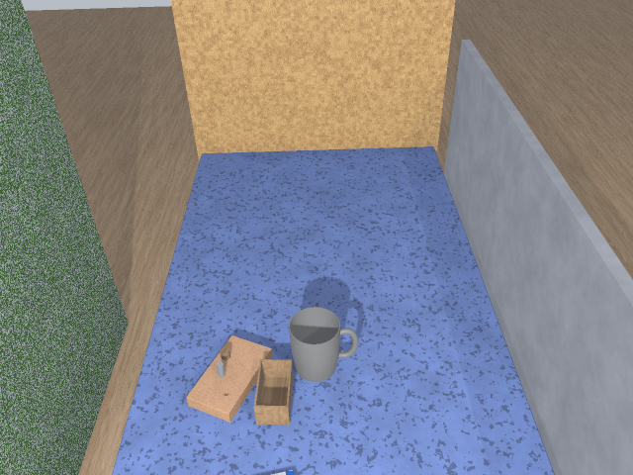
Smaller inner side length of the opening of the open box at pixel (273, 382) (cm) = 4.6 cm
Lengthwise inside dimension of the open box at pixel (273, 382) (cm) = 8.4 cm
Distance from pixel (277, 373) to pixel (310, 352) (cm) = 8.7 cm
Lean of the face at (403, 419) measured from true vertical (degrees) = 90 degrees
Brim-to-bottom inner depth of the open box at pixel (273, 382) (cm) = 4.2 cm
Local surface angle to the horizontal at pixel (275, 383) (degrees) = 0 degrees
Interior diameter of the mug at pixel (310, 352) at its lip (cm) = 7.8 cm
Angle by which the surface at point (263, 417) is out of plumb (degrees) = 0 degrees
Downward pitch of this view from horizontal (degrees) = 38 degrees
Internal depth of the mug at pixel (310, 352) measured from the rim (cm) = 9.5 cm
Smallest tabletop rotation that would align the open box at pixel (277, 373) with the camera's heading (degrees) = 3 degrees
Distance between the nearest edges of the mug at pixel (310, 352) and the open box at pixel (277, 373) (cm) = 0.5 cm
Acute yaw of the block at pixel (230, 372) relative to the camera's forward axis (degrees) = 25 degrees
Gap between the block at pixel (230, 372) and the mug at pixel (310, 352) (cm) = 4.0 cm
